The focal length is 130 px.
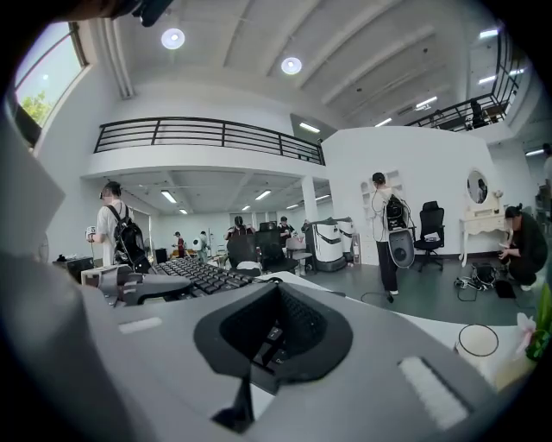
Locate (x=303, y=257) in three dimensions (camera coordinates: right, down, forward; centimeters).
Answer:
(45.0, 69.7, 228.3)

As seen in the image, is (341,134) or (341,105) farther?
(341,105)

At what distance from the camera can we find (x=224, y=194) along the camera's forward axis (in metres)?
4.376

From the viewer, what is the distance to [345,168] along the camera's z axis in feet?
10.165

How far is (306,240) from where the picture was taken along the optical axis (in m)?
2.771

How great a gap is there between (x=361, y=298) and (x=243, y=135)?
3795mm

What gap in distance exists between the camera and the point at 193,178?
114.15 inches

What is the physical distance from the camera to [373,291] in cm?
139.0

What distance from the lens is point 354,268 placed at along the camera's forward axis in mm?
2255

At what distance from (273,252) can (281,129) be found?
3.349m

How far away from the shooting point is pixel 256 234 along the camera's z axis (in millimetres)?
2236

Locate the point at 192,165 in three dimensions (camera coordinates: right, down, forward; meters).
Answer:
(-1.558, -0.983, 2.023)

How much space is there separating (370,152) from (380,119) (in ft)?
15.240

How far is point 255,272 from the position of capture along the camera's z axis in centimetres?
184.2

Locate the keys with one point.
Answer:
(194, 276)

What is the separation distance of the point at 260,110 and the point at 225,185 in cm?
238.6

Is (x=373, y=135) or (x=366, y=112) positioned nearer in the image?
(x=373, y=135)

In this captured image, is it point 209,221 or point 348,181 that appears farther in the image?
point 209,221
